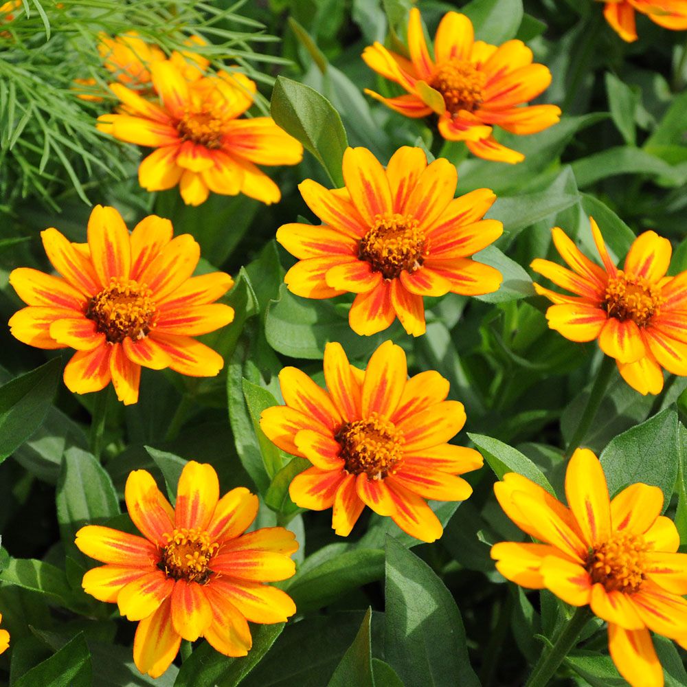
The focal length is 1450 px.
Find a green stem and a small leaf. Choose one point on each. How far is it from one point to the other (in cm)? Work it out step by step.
Green stem: at (593, 403), depth ≈ 34.3 cm
Small leaf: at (311, 123), depth ≈ 33.4 cm
Gap in the image plane ≈ 9.3 cm
Depth gap = 34.3 − 33.4 = 0.9 cm
Straight-line distance = √(gap in the image plane² + depth gap²) = √(9.3² + 0.9²) = 9.3 cm
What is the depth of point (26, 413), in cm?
32.1
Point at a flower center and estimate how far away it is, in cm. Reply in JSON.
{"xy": [123, 310], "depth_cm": 31.1}
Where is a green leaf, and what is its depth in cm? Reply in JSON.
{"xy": [314, 328], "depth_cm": 35.3}
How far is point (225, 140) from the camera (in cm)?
37.1
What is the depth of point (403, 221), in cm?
32.6
